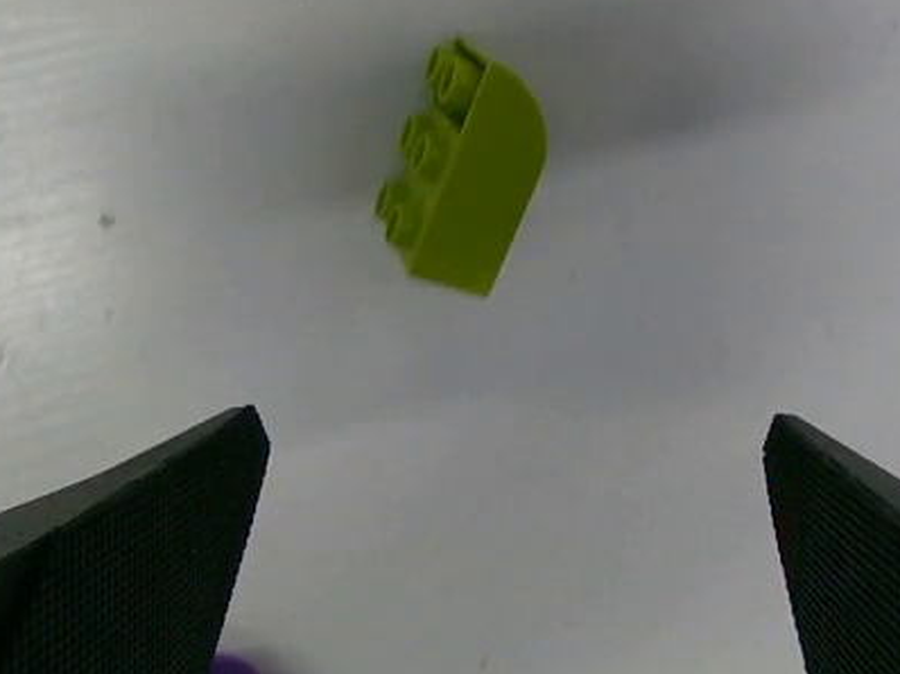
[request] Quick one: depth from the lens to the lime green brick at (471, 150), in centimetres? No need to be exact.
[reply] The depth of the lime green brick at (471, 150) is 17 cm.
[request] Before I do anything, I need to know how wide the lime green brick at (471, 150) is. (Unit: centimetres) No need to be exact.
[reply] The span of the lime green brick at (471, 150) from edge to edge is 3 cm.
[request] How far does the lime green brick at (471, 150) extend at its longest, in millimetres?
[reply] Measured end to end, the lime green brick at (471, 150) is approximately 46 mm.
